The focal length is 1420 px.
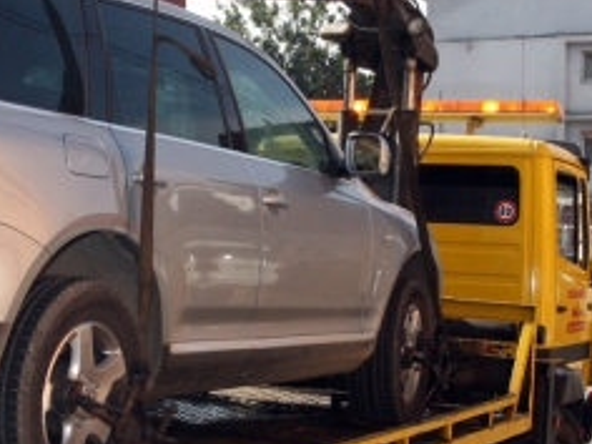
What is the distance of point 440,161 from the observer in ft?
27.5

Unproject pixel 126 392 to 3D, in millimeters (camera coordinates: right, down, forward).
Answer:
(-518, 521, 4311)

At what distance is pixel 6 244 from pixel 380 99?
4.35m

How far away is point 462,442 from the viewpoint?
258 inches

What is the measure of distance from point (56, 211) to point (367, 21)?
415 centimetres

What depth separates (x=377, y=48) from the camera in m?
8.14

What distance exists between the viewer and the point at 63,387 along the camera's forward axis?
13.7ft

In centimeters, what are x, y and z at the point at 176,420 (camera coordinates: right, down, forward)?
(-52, 87, 618)

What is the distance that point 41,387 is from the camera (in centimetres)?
405

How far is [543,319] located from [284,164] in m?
2.89

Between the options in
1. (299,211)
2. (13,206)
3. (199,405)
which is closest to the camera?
(13,206)

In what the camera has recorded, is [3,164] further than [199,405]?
No

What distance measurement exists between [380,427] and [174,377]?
194cm

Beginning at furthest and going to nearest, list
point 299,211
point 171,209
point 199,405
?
1. point 199,405
2. point 299,211
3. point 171,209

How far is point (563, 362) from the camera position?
8.49 m

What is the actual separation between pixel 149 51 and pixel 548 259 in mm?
3804

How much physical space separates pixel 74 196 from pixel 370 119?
148 inches

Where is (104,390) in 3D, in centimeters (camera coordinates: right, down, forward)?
(-58, 51, 429)

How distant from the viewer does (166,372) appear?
15.7ft

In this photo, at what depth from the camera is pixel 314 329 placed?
19.0 ft

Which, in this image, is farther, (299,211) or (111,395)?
(299,211)

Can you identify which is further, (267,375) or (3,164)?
(267,375)

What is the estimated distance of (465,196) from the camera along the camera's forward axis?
837 centimetres
